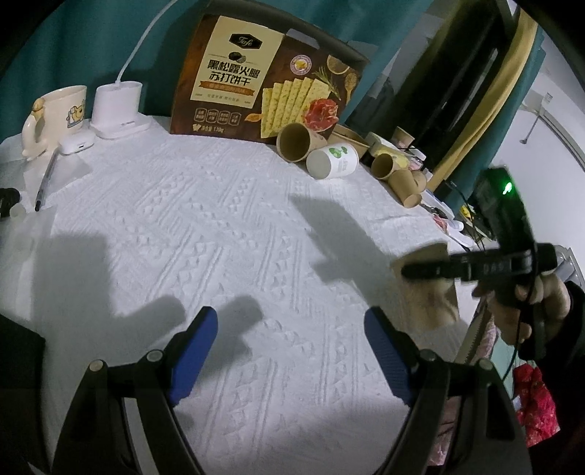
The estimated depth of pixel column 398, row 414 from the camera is 5.9 inches.
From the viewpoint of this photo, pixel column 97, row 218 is 6.1 inches away.
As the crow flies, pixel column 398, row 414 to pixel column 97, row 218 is 13.4 inches.
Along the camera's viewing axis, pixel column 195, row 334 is 3.4 inches out.
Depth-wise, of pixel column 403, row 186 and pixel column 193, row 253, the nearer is pixel column 193, row 253.
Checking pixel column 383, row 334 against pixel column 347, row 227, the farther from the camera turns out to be pixel column 347, row 227.
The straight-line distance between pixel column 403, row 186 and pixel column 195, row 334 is 21.2 inches.
